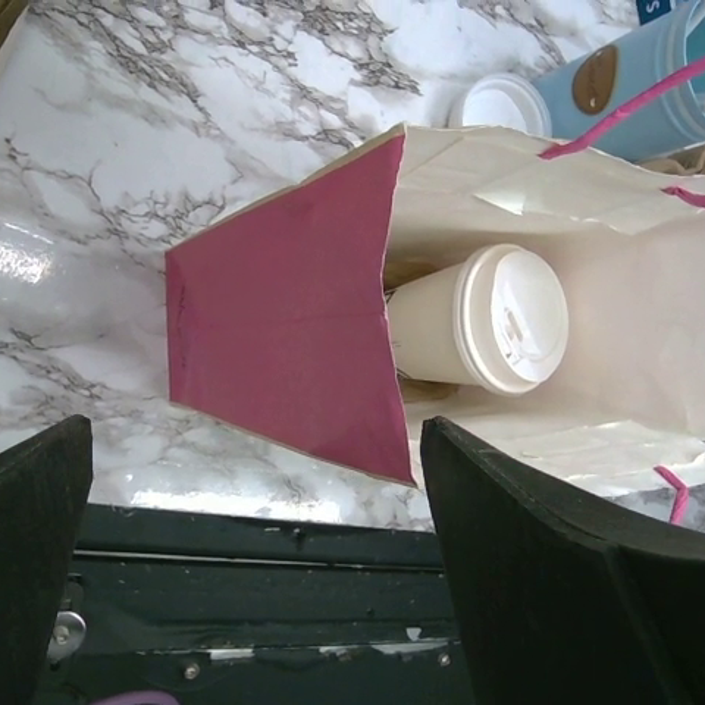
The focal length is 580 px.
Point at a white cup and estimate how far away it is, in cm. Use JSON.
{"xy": [481, 322], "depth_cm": 31.6}
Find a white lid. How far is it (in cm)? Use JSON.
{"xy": [501, 99], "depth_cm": 51.1}
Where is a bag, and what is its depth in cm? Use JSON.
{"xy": [275, 304], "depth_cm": 24.0}
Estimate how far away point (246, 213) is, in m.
0.266
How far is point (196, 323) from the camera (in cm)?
35.0
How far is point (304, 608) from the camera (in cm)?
45.8
